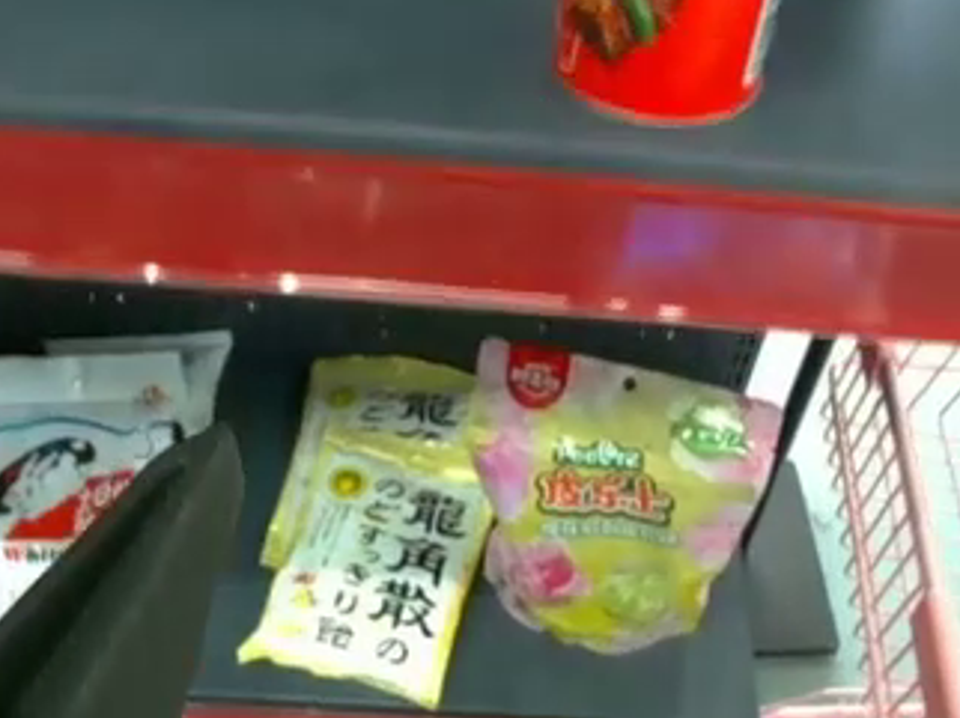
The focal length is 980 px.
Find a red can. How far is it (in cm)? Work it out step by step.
Position in the image: (675, 37)
Opposite edges: (559, 41), (761, 41)
Size in the image = 761 − 559 = 202 px
Actual size ≈ 5.8 cm
Distance = focal length × actual size ÷ size in the image = 980 × 5.8 ÷ 202 = 28.1 cm
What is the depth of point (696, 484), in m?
0.54
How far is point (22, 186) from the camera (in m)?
0.28
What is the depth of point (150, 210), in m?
0.28
